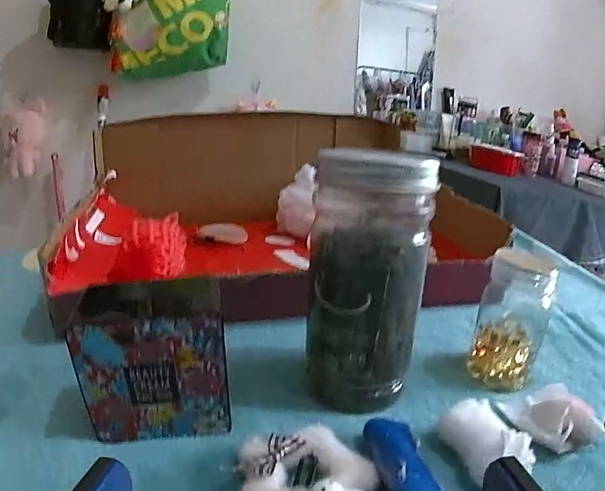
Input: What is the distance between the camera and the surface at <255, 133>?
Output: 506 millimetres
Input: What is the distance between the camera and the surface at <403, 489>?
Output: 137 millimetres
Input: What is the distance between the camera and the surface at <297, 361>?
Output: 251 millimetres
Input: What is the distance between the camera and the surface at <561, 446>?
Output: 167 millimetres
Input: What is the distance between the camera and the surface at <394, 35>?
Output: 1376 millimetres
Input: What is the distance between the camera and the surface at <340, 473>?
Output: 152 millimetres
